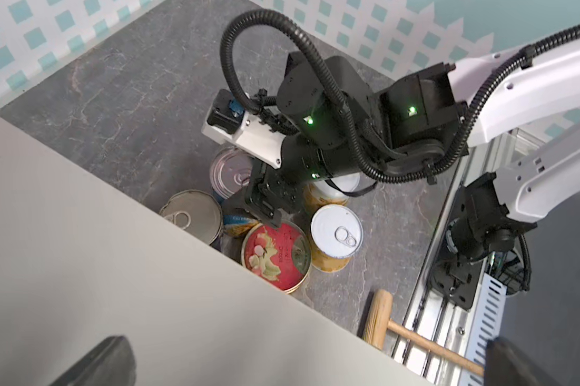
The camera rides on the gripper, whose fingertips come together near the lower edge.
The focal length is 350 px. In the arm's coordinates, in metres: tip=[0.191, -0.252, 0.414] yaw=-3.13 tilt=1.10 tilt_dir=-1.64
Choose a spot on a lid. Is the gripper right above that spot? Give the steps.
Lid: pixel (337, 233)
Going straight down, the gripper lands at: (278, 384)
Error right in the image ≈ 0.106 m
Error up in the image ≈ 0.197 m
Image right, in the arm's axes = (cos(yaw), sin(yaw)) = (cos(-3.13), sin(-3.13)) = (-1.000, -0.012)
Image up, in the arm's axes = (-sin(yaw), cos(yaw)) = (0.012, -1.000)
Move = error right × image right + error up × image up = 0.106 × (-1.000, -0.012) + 0.197 × (0.012, -1.000) = (-0.104, -0.198) m
Goal = tip + move = (0.191, -0.252) + (-0.104, -0.198) = (0.087, -0.450) m
Distance to move = √((-0.104)² + (-0.198)²) = 0.224 m
Lined up (within 0.02 m)? 0.224 ≥ 0.02, so no
